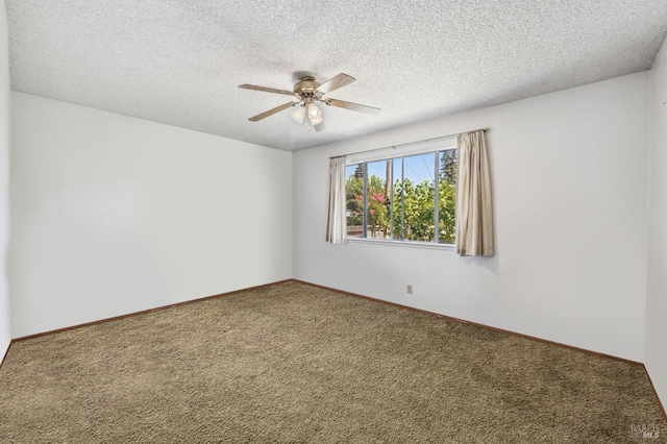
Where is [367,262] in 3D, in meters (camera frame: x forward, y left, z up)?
(4.59, -0.53, -0.62)

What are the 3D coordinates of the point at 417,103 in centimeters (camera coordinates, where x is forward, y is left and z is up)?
(330, -94, 132)

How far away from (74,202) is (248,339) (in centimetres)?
254

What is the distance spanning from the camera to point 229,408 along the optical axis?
1.99m

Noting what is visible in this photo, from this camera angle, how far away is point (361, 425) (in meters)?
1.82

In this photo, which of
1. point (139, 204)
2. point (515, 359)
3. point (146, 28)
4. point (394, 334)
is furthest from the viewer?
point (139, 204)

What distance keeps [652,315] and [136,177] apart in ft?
17.9

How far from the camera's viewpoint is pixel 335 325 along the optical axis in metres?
3.48

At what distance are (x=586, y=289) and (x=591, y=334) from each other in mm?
418

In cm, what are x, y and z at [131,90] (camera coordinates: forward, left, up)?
(298, 203, 133)

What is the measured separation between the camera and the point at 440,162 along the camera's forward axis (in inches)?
155

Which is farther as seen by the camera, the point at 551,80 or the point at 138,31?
the point at 551,80

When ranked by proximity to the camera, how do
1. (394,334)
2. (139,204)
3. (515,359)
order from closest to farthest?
(515,359) < (394,334) < (139,204)

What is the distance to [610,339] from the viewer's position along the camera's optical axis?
2674 mm

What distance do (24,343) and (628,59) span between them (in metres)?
6.04

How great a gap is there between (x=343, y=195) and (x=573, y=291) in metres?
3.12

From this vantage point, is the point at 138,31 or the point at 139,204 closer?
the point at 138,31

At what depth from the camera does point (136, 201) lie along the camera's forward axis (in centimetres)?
387

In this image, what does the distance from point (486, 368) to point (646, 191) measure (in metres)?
2.05

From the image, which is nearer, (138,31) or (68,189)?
(138,31)

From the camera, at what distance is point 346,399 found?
208 centimetres

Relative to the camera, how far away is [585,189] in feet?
9.16

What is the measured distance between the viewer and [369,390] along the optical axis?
2.19 metres
